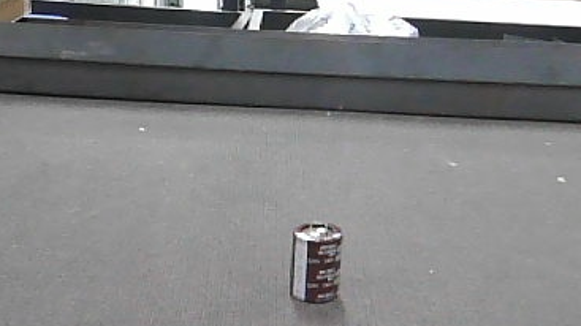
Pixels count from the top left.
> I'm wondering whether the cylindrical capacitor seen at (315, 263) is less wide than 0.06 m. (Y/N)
Y
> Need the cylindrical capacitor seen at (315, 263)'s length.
Maybe 4.9 cm.
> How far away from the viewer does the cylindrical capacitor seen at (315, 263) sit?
Estimated at 47.2 cm.
